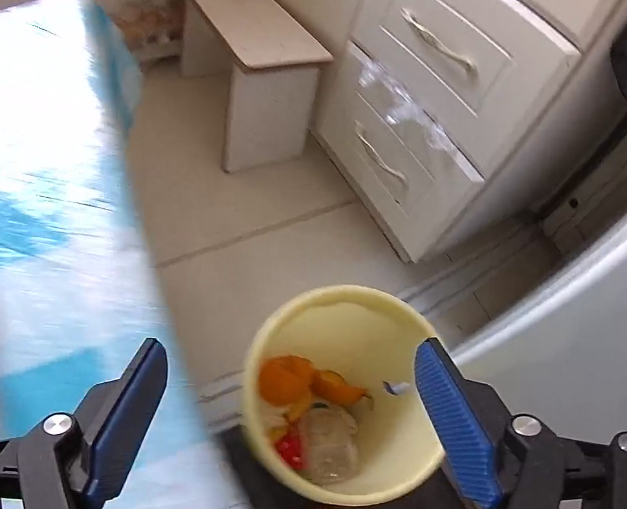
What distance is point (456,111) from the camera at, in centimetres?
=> Around 48.3 cm
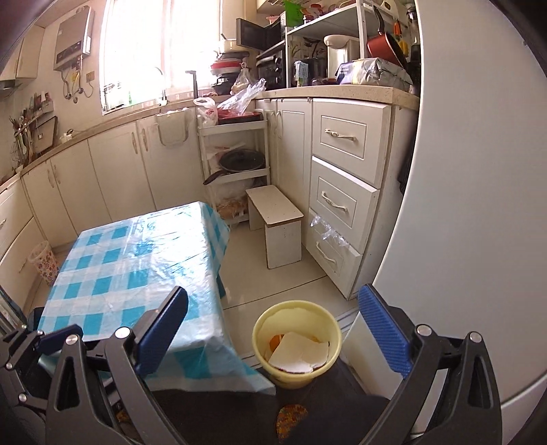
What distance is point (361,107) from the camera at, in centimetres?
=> Around 43.9 cm
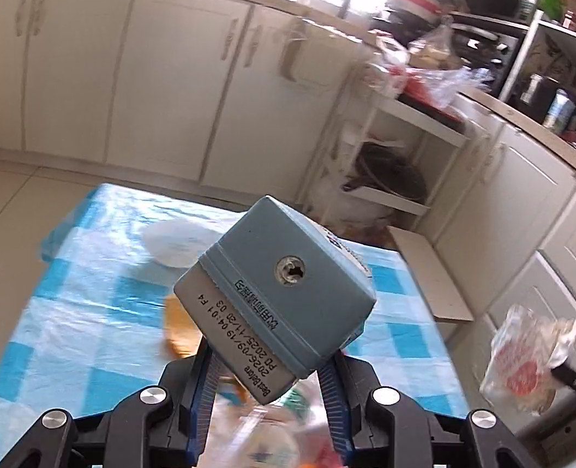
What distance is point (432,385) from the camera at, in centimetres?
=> Around 35.1 cm
